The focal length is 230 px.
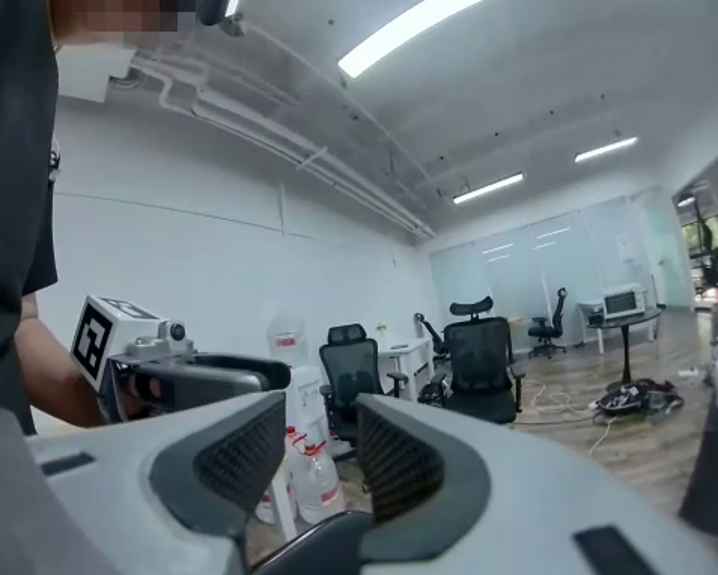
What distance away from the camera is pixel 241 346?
1562 mm

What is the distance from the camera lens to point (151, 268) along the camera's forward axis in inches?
43.75

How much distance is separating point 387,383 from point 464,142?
13.562ft

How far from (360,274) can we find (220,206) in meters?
1.988

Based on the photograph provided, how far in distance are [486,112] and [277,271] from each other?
378.3 centimetres

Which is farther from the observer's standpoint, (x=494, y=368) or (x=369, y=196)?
(x=369, y=196)

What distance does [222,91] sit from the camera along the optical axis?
160.1cm

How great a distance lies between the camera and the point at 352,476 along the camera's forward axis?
1.428m

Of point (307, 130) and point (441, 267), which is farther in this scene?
point (441, 267)

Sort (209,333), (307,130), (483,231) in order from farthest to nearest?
(483,231) > (307,130) > (209,333)

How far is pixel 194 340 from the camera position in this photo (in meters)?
1.279

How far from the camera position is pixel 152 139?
1155mm

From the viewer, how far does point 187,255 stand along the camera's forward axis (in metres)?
1.335

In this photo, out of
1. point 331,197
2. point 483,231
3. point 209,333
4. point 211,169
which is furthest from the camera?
point 483,231

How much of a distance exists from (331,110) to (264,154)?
3.659 ft

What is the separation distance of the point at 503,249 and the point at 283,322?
181.16 inches

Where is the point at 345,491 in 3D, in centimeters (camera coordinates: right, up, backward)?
(-4.4, -140.2, -125.5)

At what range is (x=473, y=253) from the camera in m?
4.738

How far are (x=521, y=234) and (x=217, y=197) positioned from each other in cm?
520.7

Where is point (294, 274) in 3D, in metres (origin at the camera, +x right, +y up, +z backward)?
(-0.632, 0.127, -2.159)

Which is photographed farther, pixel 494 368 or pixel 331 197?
pixel 331 197

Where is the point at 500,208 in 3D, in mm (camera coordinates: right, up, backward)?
(3056, 1659, -4446)

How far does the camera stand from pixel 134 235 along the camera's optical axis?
3.395ft
